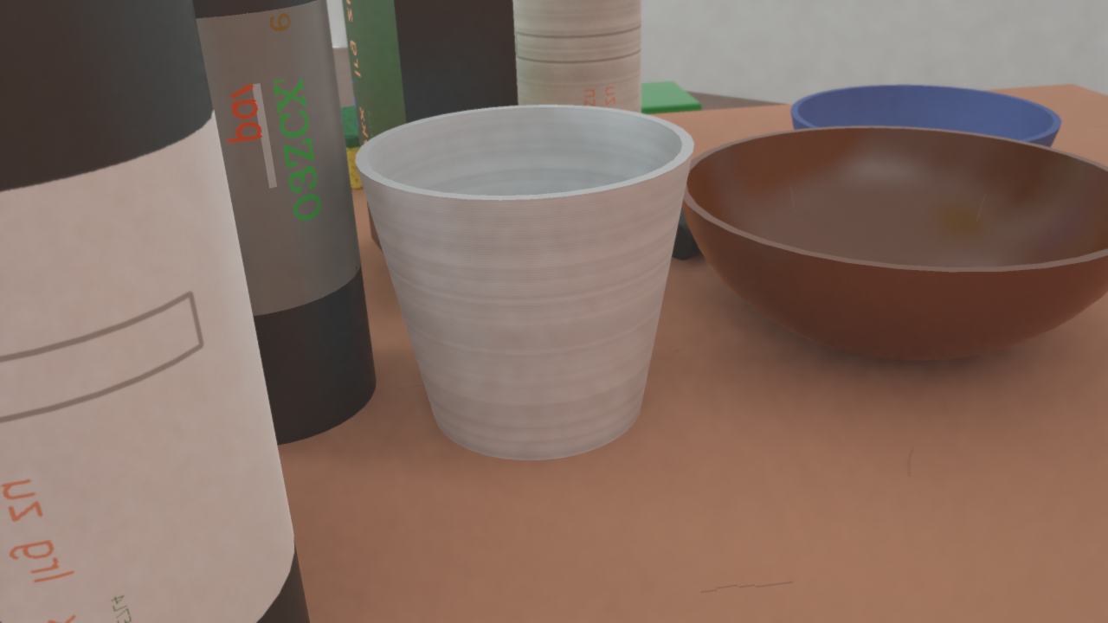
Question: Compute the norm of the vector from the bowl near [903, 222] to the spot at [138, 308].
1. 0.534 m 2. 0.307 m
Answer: 2

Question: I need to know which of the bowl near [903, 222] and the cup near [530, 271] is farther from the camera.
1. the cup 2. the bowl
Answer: 2

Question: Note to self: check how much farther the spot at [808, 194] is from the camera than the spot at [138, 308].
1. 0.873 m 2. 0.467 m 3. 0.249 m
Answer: 3

